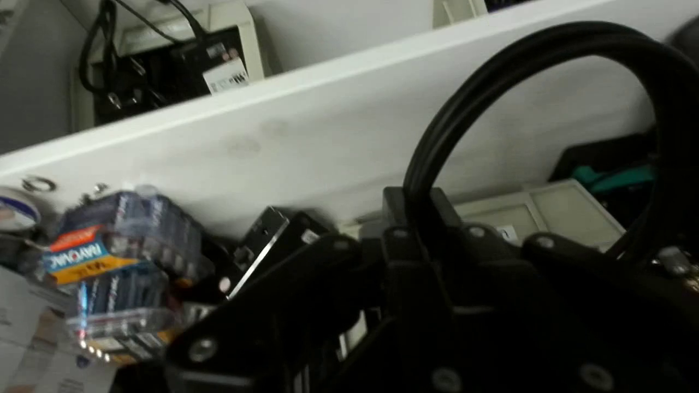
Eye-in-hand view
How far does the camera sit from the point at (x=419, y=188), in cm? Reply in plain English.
The camera sees the point at (x=419, y=188) at a depth of 14.9 centimeters.
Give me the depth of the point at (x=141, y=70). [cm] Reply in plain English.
From where the picture was taken, the point at (x=141, y=70) is about 44.8 centimeters away.
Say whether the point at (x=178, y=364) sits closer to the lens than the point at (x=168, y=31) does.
Yes
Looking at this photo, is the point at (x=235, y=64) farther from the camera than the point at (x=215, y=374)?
Yes
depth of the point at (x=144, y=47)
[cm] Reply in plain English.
The point at (x=144, y=47) is at a depth of 44.7 centimeters.
